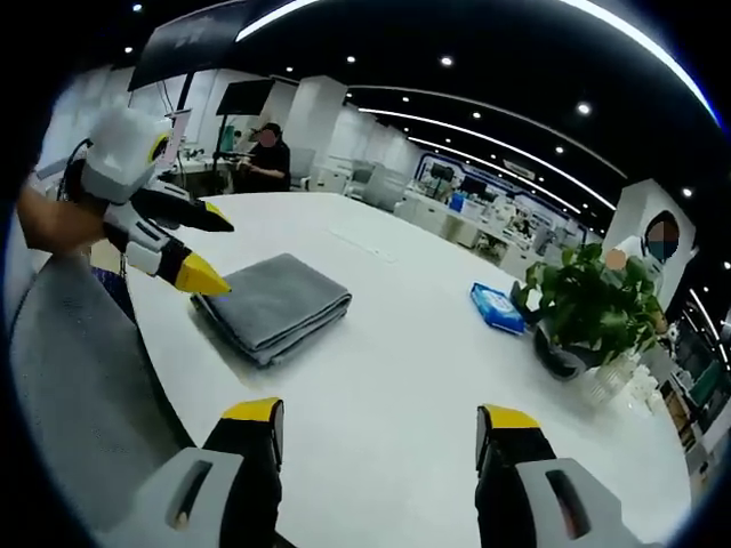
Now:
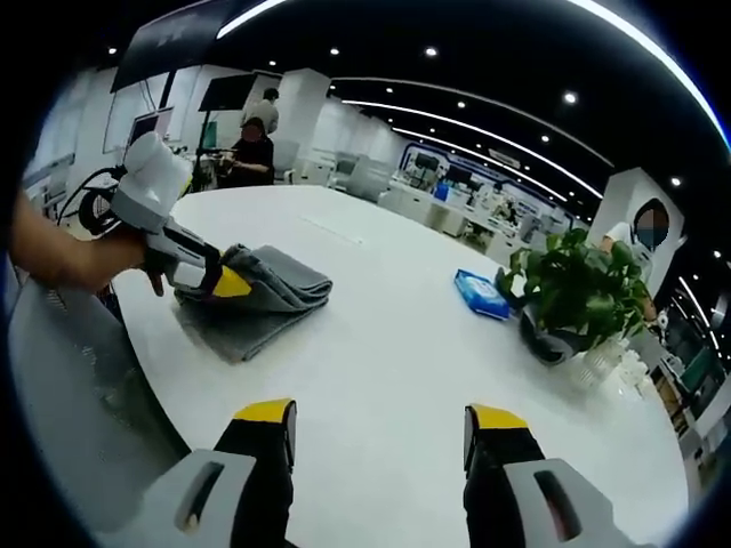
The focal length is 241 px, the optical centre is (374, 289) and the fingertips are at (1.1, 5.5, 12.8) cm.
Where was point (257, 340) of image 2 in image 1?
[275, 349]
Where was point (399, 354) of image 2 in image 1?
[415, 366]
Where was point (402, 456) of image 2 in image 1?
[413, 463]
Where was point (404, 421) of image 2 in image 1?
[417, 430]
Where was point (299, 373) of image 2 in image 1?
[317, 382]
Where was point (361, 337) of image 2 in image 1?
[379, 349]
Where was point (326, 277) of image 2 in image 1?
[345, 290]
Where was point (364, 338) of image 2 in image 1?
[382, 350]
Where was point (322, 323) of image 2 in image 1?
[341, 334]
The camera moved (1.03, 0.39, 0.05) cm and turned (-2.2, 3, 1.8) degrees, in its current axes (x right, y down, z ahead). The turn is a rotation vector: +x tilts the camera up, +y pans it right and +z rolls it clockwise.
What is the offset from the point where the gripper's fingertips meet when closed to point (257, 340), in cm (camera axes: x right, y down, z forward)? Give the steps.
Same point in image 1: (275, 349)
Lens distortion: small
With the camera's turn undone = (275, 349) rotated by (2.2, -3, -1.8) degrees = (263, 344)
Shift in x = 263 − 257 = 6 px, too small to triangulate
Depth ≈ 26.2 cm
Right of the camera ≈ -14.1 cm
Down from the camera ≈ 6.2 cm
From the fingertips = (right, down, depth) − fingertips = (-14.1, 6.2, 26.2) − (1.1, 5.5, 12.8) = (-15.2, 0.7, 13.4) cm
Between the fingers? no
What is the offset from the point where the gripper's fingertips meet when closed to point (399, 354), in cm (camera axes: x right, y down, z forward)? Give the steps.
Same point in image 1: (415, 366)
Lens distortion: small
With the camera's turn undone = (415, 366) rotated by (2.2, -3, -1.8) degrees = (404, 354)
Shift in x = 404 − 399 = 5 px, too small to triangulate
Depth ≈ 33.7 cm
Right of the camera ≈ 3.5 cm
Down from the camera ≈ 9.4 cm
From the fingertips = (right, down, depth) − fingertips = (3.5, 9.4, 33.7) − (1.1, 5.5, 12.8) = (2.4, 3.9, 20.9) cm
Between the fingers? no
